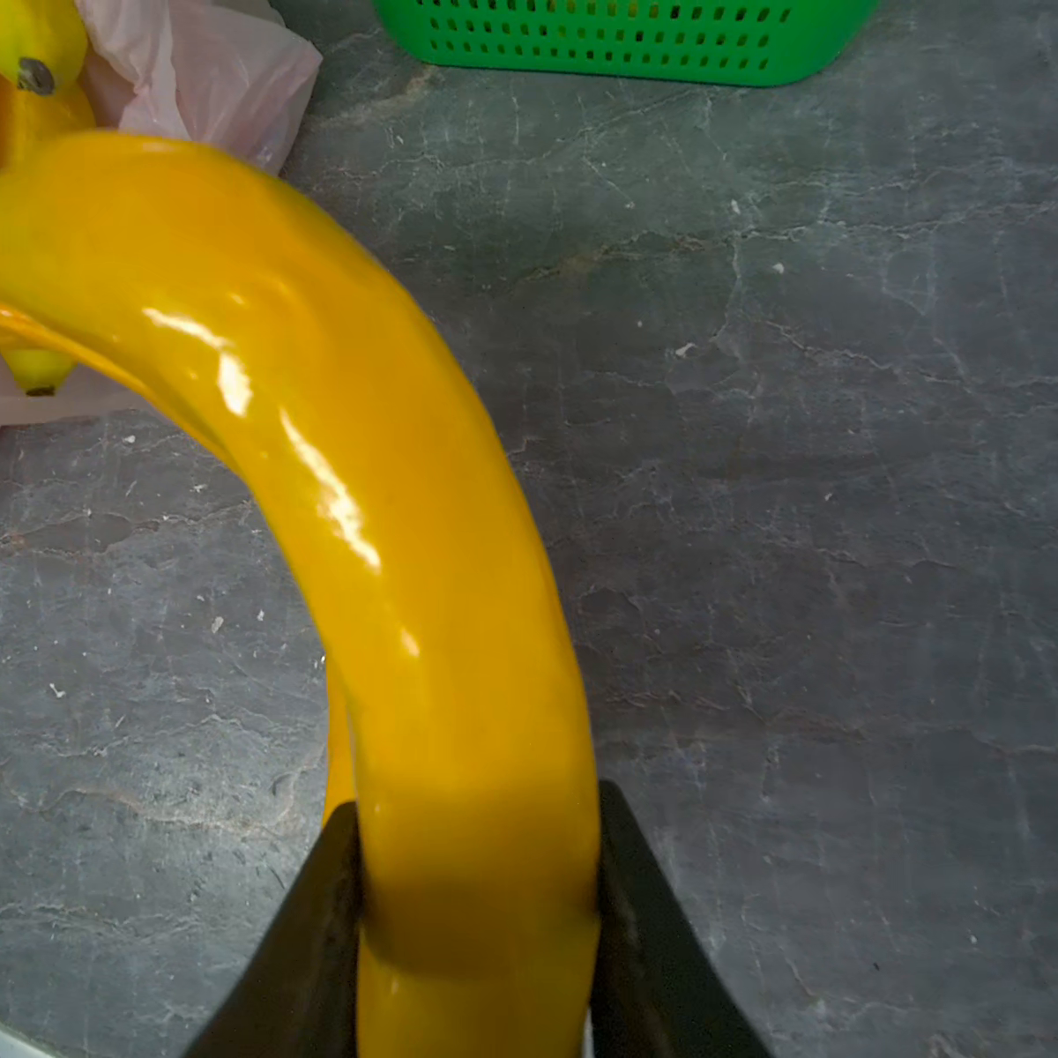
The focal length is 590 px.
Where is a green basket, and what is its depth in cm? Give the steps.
Pixel: (729, 41)
Endpoints: (398, 43), (847, 43)
Apparent size = 847 - 398 = 449 px
True size ≈ 18.1 cm
Distance from the camera = focal length * true size / apparent size = 590 * 18.1 / 449 = 23.8 cm
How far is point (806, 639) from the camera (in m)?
0.213
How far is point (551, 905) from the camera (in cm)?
7.5
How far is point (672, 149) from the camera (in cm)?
25.0
